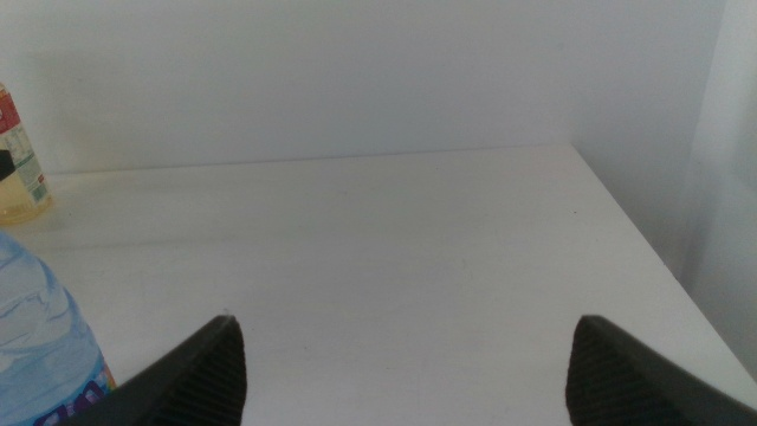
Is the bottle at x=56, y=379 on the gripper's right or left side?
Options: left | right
left
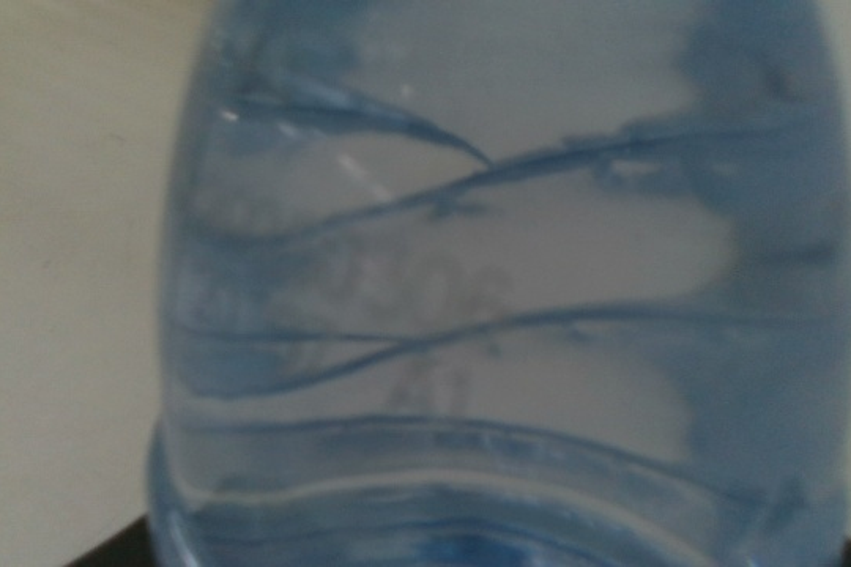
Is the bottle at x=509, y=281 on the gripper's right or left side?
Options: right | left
right
